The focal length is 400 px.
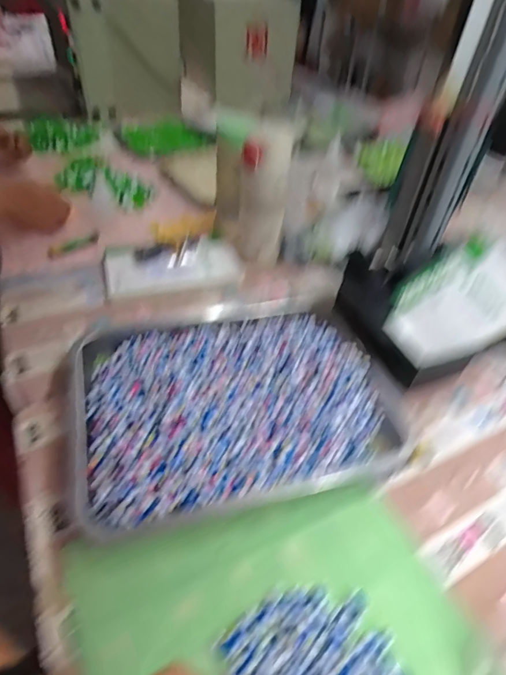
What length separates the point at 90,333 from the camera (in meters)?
0.497

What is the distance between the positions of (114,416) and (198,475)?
0.365 ft

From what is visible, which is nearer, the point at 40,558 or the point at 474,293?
the point at 40,558

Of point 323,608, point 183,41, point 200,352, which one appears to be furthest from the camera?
point 183,41

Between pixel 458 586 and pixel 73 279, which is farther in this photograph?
pixel 73 279

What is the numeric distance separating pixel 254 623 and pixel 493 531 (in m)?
0.256

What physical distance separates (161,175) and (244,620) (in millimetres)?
862

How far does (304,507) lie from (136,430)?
0.183 meters

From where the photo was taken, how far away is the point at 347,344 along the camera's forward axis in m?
0.496

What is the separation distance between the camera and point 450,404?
516mm

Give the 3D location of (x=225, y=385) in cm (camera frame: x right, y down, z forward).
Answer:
(-3.1, 5.3, 44.7)

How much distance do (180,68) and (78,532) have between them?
4.299 ft

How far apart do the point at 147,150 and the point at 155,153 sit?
38 millimetres

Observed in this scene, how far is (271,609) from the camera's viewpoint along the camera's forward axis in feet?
1.082

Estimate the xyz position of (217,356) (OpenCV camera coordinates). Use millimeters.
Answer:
(-42, 23, 477)

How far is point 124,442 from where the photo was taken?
0.382 meters

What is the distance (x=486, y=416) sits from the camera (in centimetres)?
51.0

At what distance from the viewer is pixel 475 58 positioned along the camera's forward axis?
0.468 meters

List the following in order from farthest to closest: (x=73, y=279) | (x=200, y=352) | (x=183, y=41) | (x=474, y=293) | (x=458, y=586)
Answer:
(x=183, y=41), (x=73, y=279), (x=474, y=293), (x=200, y=352), (x=458, y=586)

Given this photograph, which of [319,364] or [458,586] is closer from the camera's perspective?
[458,586]

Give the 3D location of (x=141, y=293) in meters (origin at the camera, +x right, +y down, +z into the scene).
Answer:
(-0.162, -0.065, 0.585)

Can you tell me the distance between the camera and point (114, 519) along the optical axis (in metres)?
0.353

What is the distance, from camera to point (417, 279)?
1.872ft
